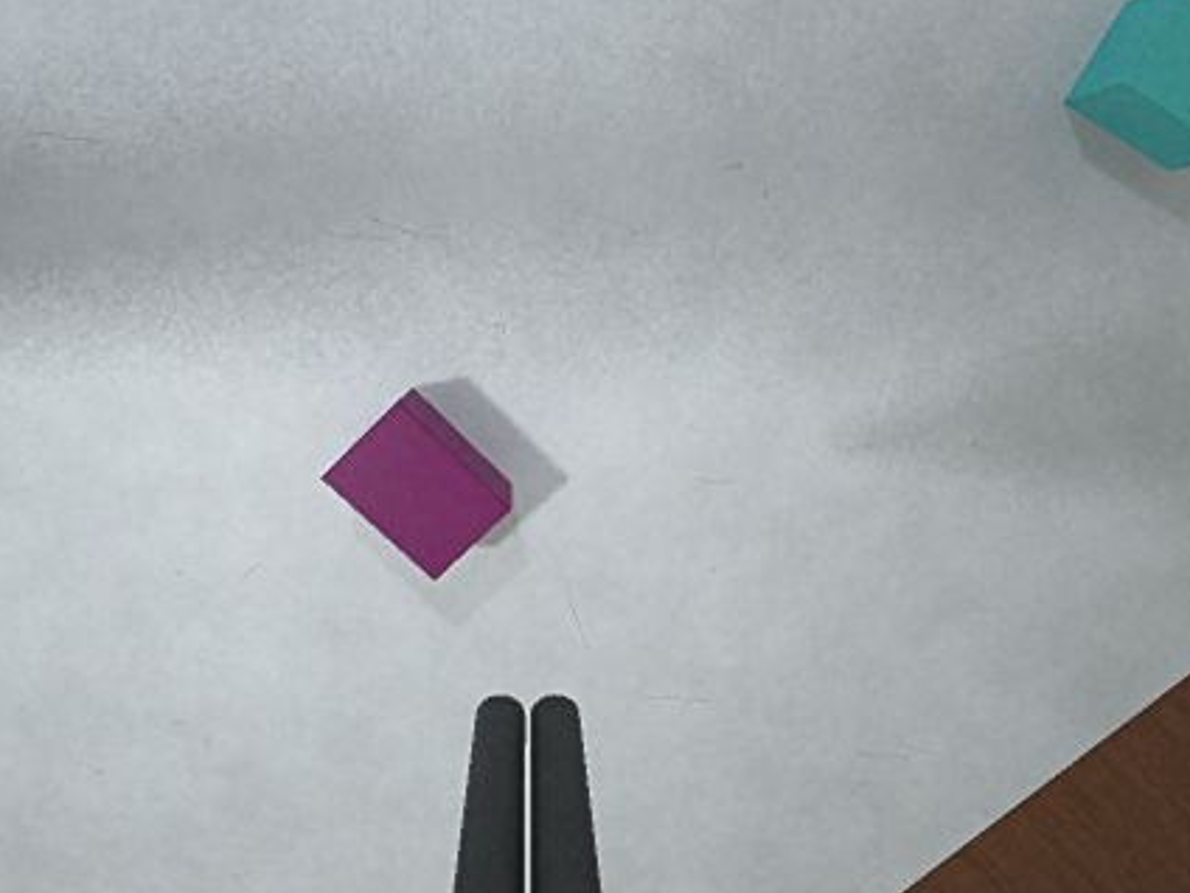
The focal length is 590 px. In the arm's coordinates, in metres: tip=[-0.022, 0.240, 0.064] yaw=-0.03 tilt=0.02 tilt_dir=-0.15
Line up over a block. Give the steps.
Block: pixel (422, 484)
Going straight down, the gripper lands at: (520, 471)
Error right in the picture ≈ -0.039 m
Error up in the picture ≈ 0.006 m, ignoring height (the point only appears below the landing spot because of the viewpoint)
Picture right, in the arm's axes = (cos(yaw), sin(yaw)) = (cos(-0.03), sin(-0.03)) = (1.000, -0.030)
Picture up, in the arm's axes = (-sin(yaw), cos(yaw)) = (0.030, 1.000)
Move = error right × picture right + error up × picture up = -0.039 × (1.000, -0.030) + 0.006 × (0.030, 1.000) = (-0.039, 0.007) m
New position = tip + move = (-0.022, 0.240) + (-0.039, 0.007) = (-0.061, 0.247) m
Distance to move = √((-0.039)² + 0.007²) = 0.040 m
Lined up before the move (within 0.02 m)? 0.040 ≥ 0.02, so no
